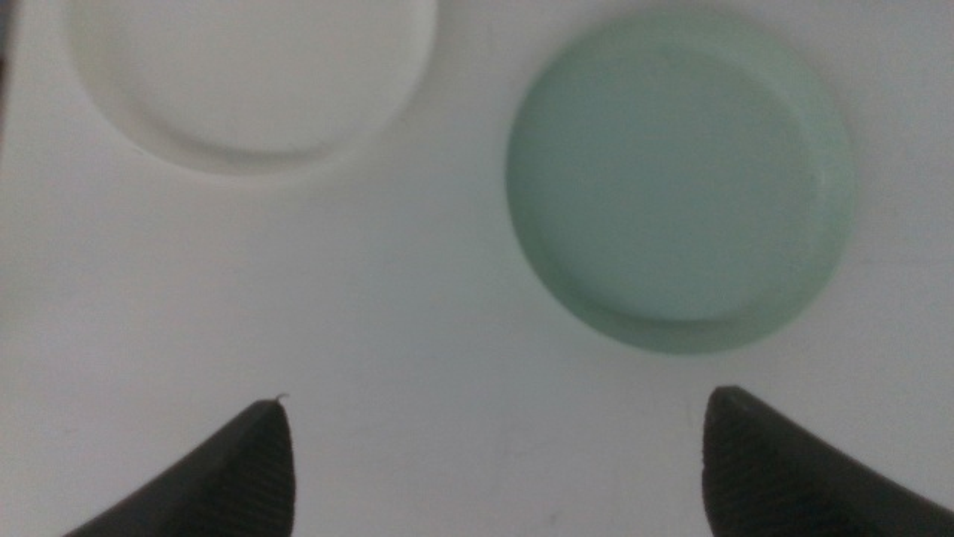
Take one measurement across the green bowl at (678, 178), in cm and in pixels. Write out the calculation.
True span ~ 18.9 cm
Edges: (505, 185), (853, 175)
Span in the image = sqrt((853 - 505)**2 + (185 - 175)**2) = 348 px
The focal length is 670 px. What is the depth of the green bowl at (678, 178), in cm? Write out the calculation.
Depth = focal length * true span / span in the image = 670 * 18.9 / 348 = 36.4 cm
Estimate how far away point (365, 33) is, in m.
0.37
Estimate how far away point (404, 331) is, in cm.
34.6
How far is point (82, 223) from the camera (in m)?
0.34
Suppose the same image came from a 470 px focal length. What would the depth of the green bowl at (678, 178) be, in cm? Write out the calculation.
Depth = focal length * true span / span in the image = 470 * 18.9 / 348 = 25.5 cm
